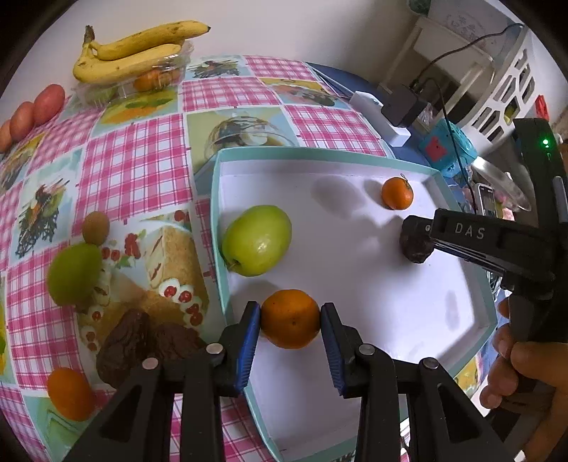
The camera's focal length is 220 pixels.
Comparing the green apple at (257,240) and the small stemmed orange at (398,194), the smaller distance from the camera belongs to the green apple.
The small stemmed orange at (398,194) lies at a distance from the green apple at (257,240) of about 0.152m.
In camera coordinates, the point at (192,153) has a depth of 0.172m.
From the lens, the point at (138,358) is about 0.089m away.
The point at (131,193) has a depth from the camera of 0.145m.
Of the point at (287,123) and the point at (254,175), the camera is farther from the point at (287,123).
